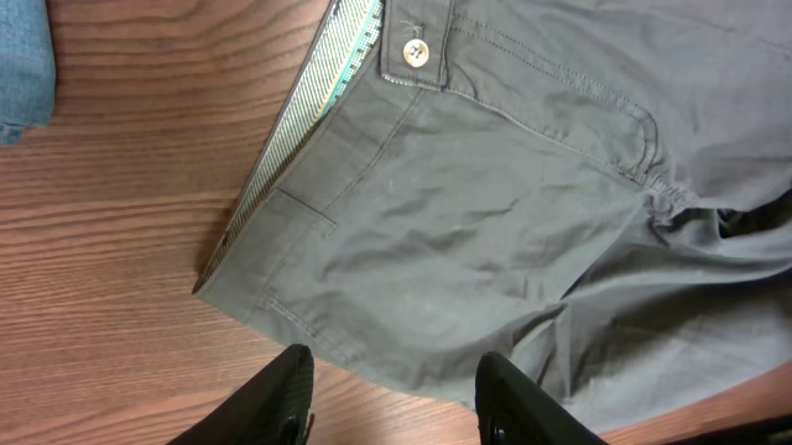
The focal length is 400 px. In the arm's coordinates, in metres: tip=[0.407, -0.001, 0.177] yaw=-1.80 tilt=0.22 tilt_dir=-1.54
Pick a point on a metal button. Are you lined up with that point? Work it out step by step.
Metal button: pixel (416, 48)
Going straight down, the gripper lands at: (337, 170)
Gap right in the picture ≈ 0.048 m
Gap up in the picture ≈ 0.071 m
Picture right, in the arm's axes = (cos(yaw), sin(yaw)) = (cos(-1.80), sin(-1.80)) = (-0.227, -0.974)
Picture up, in the arm's axes = (-sin(yaw), cos(yaw)) = (0.974, -0.227)
Move = gap right · picture right + gap up · picture up = 0.048 · (-0.227, -0.974) + 0.071 · (0.974, -0.227) = (0.058, -0.063) m
New position = tip + move = (0.407, -0.001) + (0.058, -0.063) = (0.465, -0.064) m
Length of the move = √(0.058² + (-0.063)²) = 0.086 m
Lined up (within 0.02 m)? 0.086 ≥ 0.02, so no
